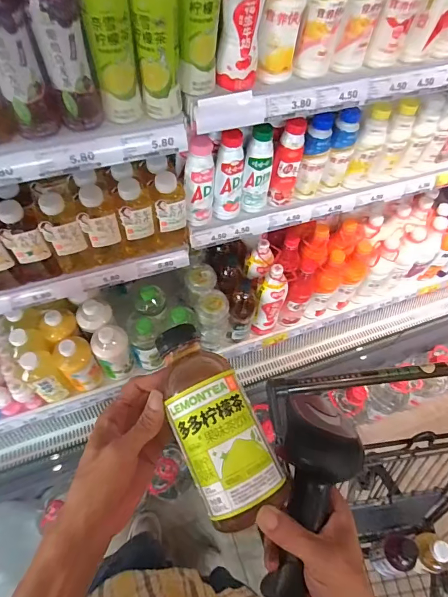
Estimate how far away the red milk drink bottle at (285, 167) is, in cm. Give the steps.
Opposite edges: (296, 117), (277, 206)
Actual span ~ 18.9 cm
Span in the image = sqrt((296 - 277)**2 + (206 - 117)**2) = 91 px
Focal length ~ 380 px
Depth = focal length * actual span / span in the image = 380 * 18.9 / 91 = 78.9 cm
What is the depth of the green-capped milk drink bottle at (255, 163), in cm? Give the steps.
Opposite edges: (263, 124), (253, 212)
Actual span ~ 18.2 cm
Span in the image = sqrt((263 - 253)**2 + (212 - 124)**2) = 89 px
Depth = focal length * actual span / span in the image = 380 * 18.2 / 89 = 77.7 cm
